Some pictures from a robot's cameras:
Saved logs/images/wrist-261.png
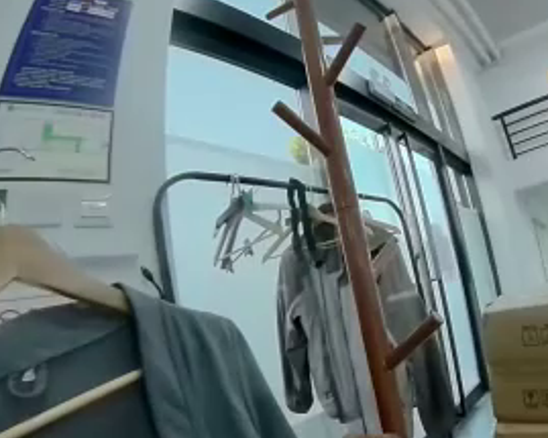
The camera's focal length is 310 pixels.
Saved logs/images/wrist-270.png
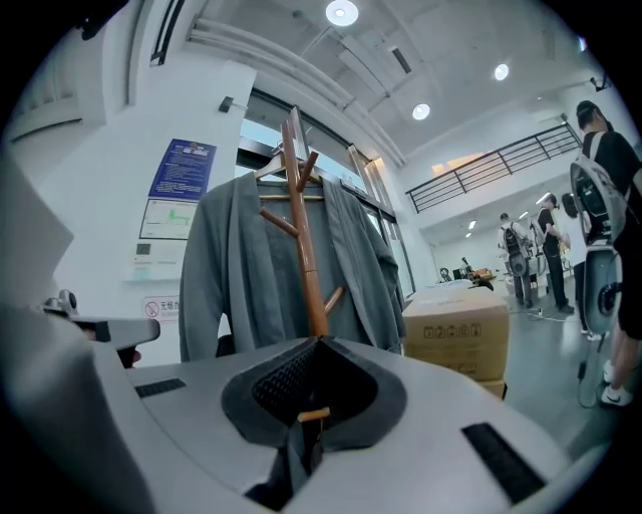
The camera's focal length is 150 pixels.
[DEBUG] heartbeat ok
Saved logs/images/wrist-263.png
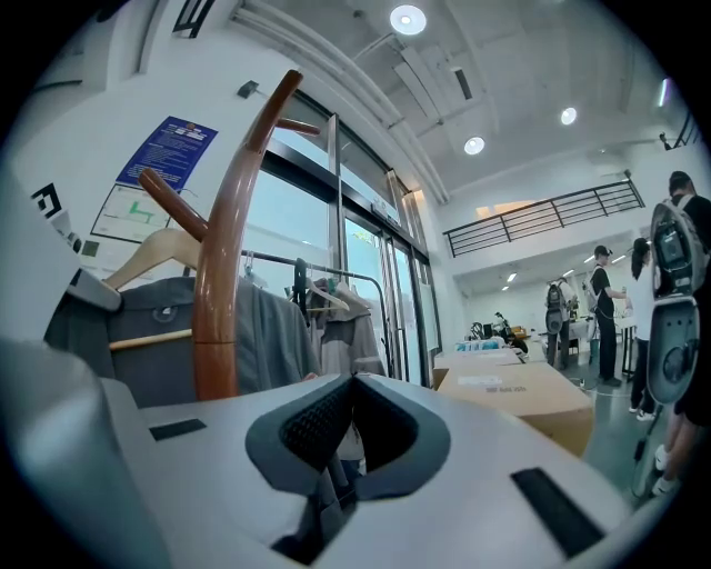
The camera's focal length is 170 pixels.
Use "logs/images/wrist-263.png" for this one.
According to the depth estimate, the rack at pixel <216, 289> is 10 cm from the camera.
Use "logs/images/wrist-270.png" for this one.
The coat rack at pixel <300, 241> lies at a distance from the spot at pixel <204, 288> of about 20 cm.
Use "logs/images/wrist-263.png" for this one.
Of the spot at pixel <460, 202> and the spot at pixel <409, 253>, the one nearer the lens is the spot at pixel <409, 253>.
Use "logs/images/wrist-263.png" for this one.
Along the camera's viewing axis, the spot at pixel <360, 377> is 10 cm out.
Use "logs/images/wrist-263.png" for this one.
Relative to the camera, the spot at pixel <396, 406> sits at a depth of 7 cm.
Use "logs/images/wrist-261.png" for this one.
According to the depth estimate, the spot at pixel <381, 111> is 230 cm from the camera.
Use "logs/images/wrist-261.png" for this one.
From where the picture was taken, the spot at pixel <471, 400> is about 192 cm away.
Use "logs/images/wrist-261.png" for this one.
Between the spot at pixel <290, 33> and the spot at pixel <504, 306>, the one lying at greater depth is the spot at pixel <290, 33>.
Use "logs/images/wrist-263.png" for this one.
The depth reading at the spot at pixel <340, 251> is 139 cm.
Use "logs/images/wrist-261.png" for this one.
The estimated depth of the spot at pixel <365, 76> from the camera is 226 cm.
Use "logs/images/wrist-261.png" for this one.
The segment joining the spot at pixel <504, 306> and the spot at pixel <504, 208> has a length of 341 cm.
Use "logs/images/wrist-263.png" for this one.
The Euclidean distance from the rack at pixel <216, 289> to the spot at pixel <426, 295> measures 326 cm.
